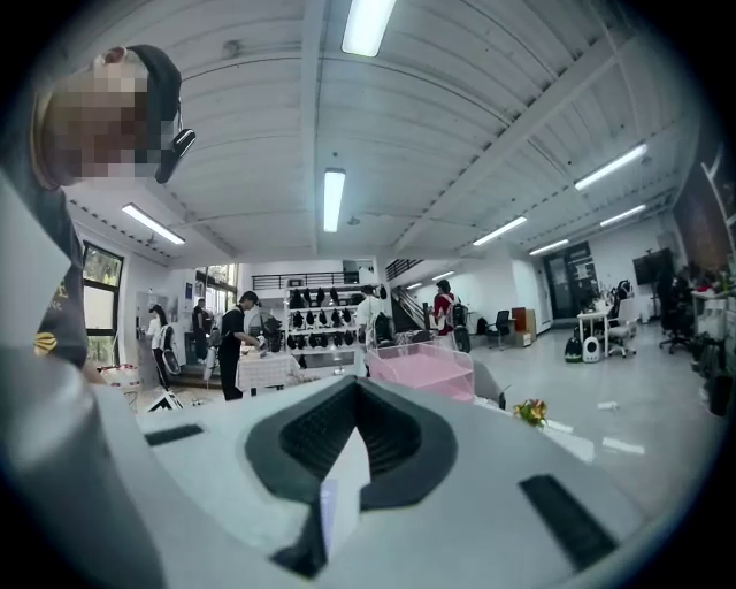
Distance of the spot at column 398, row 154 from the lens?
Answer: 172.6 cm.
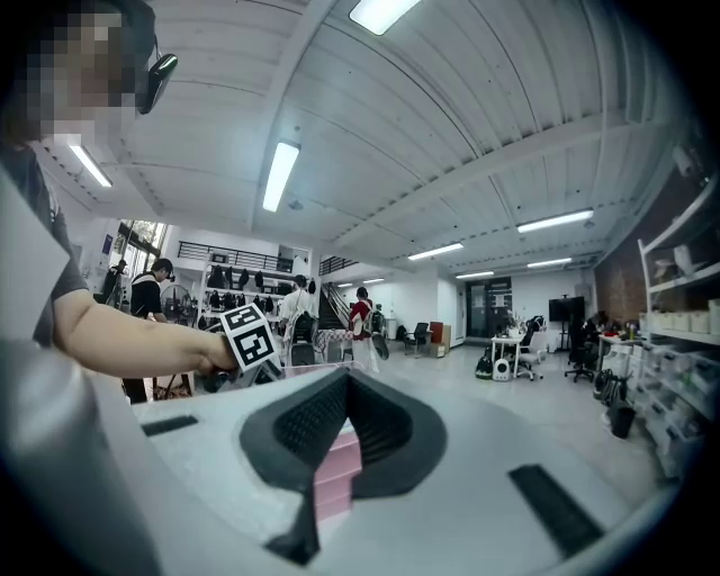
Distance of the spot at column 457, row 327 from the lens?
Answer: 572.2 cm.
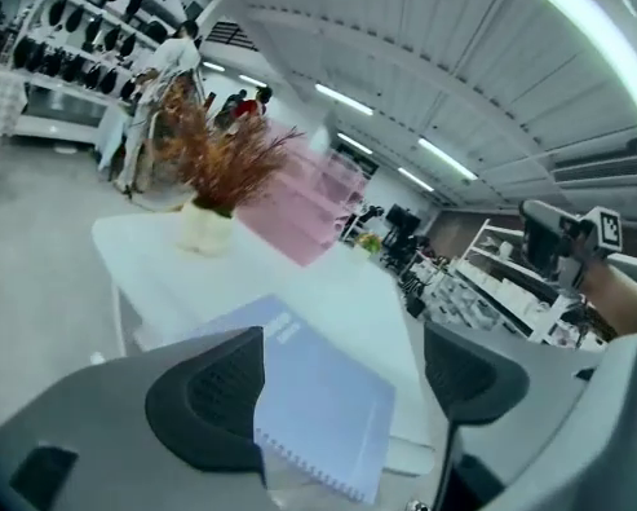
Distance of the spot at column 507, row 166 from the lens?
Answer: 211.3 cm.
